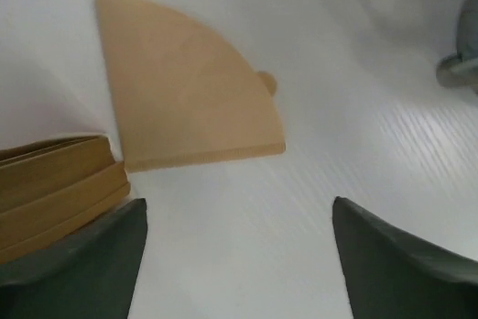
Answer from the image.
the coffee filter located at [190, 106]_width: 10 centimeters
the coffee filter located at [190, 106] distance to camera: 25 centimeters
